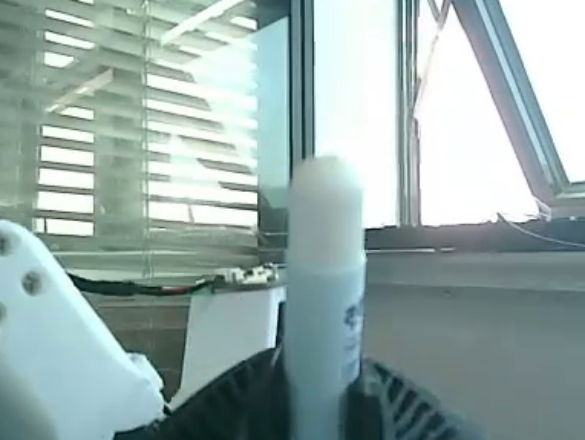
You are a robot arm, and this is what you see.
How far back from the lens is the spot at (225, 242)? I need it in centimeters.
The depth of the spot at (225, 242) is 85.4 cm.

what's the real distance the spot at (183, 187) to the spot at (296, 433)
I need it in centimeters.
The distance separating the spot at (183, 187) and the spot at (296, 433) is roughly 72.1 cm.

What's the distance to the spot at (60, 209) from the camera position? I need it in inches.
In this image, the depth of the spot at (60, 209) is roughly 29.6 in.

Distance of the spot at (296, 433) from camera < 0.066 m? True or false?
false

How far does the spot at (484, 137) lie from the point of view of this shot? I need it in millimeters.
The distance between the lens and the spot at (484, 137) is 971 mm.

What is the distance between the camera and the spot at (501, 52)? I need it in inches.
Looking through the camera, the spot at (501, 52) is about 36.9 in away.

